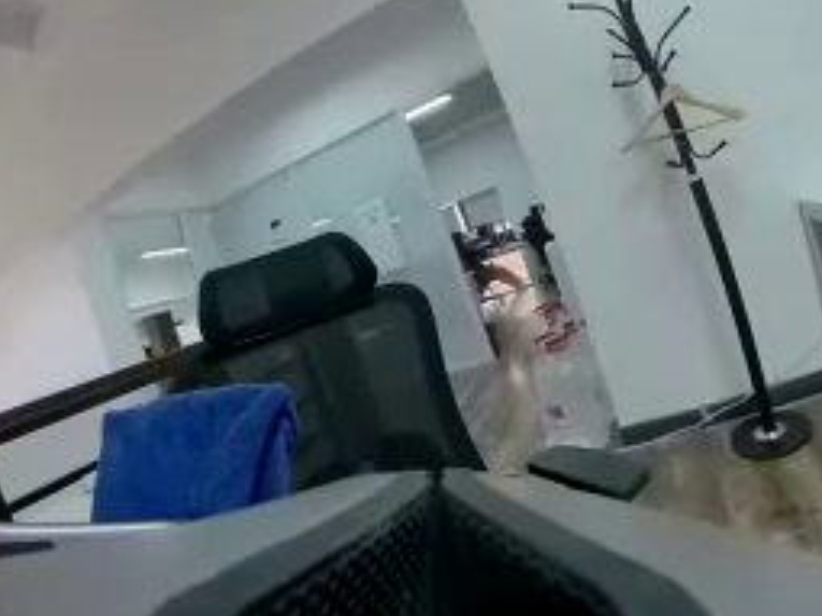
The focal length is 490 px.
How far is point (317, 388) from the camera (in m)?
0.897
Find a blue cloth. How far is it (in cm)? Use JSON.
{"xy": [207, 449], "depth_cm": 17.4}
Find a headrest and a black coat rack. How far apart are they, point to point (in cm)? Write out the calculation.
Headrest: at (301, 285), depth ≈ 96.0 cm
Black coat rack: at (772, 433), depth ≈ 147.9 cm
Difference in the image plane ≈ 157.6 cm
Depth difference = 147.9 - 96.0 = 51.9 cm
Distance = √(difference in the image plane² + depth difference²) = √(157.6² + 51.9²) = 165.9 cm
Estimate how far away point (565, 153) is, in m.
1.872
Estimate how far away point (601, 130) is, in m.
1.810
